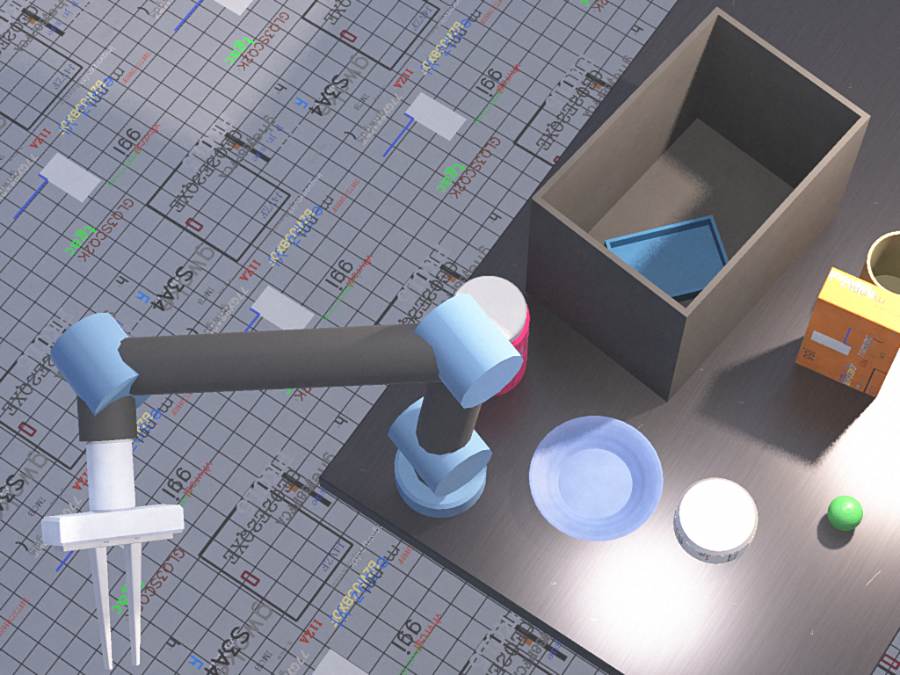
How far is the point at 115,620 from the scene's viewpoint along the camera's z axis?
2.952 metres

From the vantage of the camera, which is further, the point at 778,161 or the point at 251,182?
the point at 251,182

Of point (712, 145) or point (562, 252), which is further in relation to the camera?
point (712, 145)

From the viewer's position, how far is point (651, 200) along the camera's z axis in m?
2.424

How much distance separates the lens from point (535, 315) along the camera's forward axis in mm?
2370

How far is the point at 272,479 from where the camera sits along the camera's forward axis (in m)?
3.034

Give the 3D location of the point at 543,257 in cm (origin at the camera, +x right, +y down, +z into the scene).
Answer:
(9.8, -8.3, 227.5)

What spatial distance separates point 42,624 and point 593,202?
3.522ft

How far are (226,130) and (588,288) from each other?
3.769ft

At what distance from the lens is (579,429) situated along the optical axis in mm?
2300

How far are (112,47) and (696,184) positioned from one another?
48.13 inches

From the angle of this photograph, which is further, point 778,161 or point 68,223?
point 68,223

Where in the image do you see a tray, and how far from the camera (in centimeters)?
(675, 256), 239.3 centimeters

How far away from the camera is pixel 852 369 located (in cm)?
229.6

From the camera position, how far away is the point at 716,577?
2249mm

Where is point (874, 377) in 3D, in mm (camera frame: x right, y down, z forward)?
(448, 42, 2287)

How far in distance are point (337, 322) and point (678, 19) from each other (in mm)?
821

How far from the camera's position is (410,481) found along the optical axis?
2.256m

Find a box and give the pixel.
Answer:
[852, 333]
